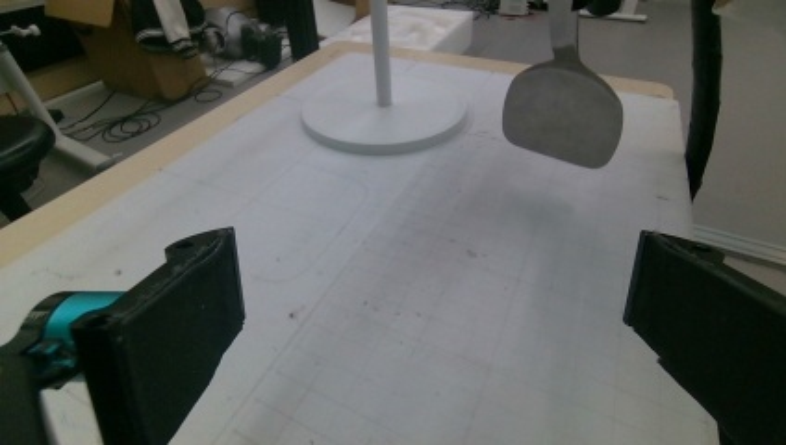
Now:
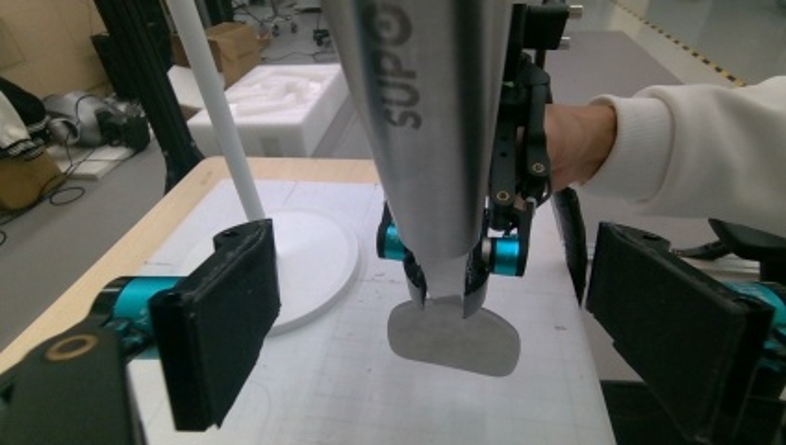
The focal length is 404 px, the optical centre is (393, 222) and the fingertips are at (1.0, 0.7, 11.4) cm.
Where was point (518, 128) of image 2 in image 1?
out of view
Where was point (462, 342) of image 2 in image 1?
[568, 126]
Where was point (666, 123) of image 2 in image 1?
out of view
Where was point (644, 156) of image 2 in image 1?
out of view
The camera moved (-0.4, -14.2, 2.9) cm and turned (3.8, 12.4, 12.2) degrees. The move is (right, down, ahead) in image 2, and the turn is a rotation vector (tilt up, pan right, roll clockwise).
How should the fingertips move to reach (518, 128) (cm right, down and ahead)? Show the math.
In image 1: out of view, so can't triangulate
Estimated depth ≈ 19.4 cm
Right of the camera = (x - centre x) × depth / focal length = (518 - 393) × 19.4 / 404 = 6.0 cm
Down from the camera = (y - centre y) × depth / focal length = (128 - 222) × 19.4 / 404 = -4.5 cm
Offset = (right, down, depth) - fingertips = (6.0, -4.5, 19.4) - (1.0, 0.7, 11.4) = (5.0, -5.2, 8.0) cm
Between the fingers? no
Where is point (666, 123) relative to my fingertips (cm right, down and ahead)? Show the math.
In image 1: out of view, so can't triangulate
Estimated depth ≈ 26.0 cm
Right of the camera ≈ 17.8 cm
Down from the camera ≈ -6.5 cm
Offset = (right, down, depth) - fingertips = (17.8, -6.5, 26.0) - (1.0, 0.7, 11.4) = (16.8, -7.2, 14.6) cm
Between the fingers? no
